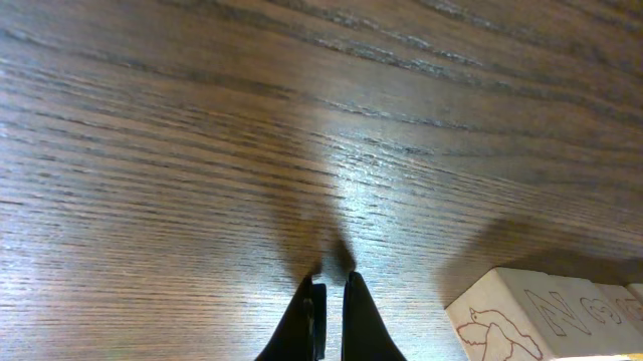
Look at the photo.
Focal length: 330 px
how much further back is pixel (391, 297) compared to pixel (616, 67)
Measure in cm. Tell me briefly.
By about 4.3 cm.
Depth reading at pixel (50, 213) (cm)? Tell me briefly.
Maybe 6.4 cm.
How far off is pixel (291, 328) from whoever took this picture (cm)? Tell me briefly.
About 6.6 cm.
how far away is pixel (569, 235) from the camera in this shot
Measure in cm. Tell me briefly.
Pixel (569, 235) sits about 10.7 cm away.
